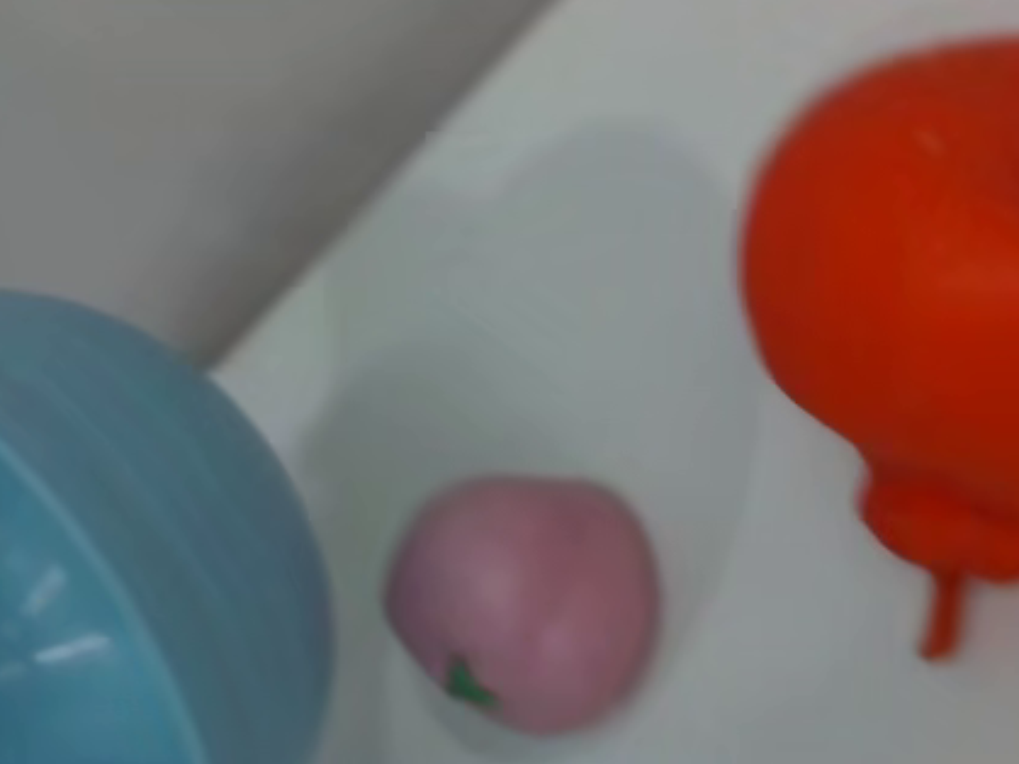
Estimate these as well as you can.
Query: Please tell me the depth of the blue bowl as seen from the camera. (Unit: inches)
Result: It's about 16.0 inches away.
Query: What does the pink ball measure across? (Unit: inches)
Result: It's about 2.4 inches across.
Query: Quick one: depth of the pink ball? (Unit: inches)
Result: The pink ball sits about 12.4 inches away.
